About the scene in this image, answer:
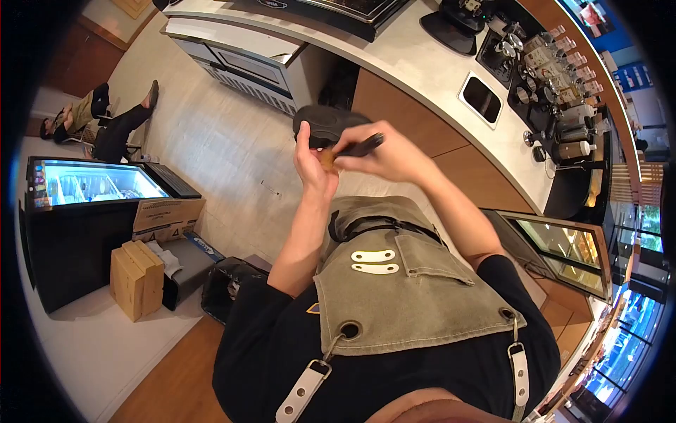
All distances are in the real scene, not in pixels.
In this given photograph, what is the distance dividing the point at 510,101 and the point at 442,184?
641 mm

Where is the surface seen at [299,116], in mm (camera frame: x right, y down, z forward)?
(-98, -201, 415)

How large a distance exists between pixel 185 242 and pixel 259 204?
0.633 meters

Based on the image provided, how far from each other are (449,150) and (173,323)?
1525 mm

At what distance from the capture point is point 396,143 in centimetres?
29.4

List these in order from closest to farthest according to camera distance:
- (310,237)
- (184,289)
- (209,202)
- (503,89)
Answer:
(310,237), (503,89), (184,289), (209,202)

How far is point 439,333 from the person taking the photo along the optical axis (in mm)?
174

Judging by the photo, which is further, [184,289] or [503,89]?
[184,289]

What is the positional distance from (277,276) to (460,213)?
348 millimetres

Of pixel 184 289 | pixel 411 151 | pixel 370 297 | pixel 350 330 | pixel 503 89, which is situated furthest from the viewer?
pixel 184 289

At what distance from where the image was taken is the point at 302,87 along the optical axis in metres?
0.906

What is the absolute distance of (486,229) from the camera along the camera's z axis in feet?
1.068

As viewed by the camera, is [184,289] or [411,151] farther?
[184,289]

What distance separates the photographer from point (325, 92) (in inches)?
45.31

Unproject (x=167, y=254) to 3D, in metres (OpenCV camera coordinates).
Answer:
(-0.985, 0.226, 0.870)

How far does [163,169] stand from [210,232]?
27.30 inches

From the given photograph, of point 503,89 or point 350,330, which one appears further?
point 503,89

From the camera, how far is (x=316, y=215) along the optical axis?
15.24 inches

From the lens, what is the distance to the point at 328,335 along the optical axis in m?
0.192

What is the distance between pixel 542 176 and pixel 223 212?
1.895 meters

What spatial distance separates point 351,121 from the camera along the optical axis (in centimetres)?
45.3

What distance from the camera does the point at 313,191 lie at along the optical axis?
0.370 meters

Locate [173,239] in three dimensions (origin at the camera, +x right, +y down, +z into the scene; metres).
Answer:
(-1.198, 0.183, 1.139)
